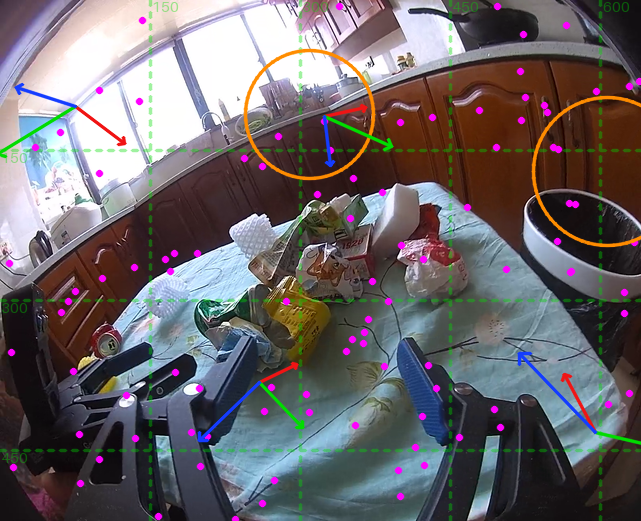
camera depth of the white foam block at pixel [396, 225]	23.0 centimeters
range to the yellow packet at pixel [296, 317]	18.4 centimeters
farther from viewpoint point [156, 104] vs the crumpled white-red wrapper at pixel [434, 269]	point [156, 104]
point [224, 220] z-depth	143.4 centimeters
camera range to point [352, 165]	148.1 centimeters
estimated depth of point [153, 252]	130.2 centimeters
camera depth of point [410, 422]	12.9 centimeters
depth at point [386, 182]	122.5 centimeters
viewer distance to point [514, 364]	12.6 centimeters
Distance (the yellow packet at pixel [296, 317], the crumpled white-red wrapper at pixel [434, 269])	11.3 centimeters
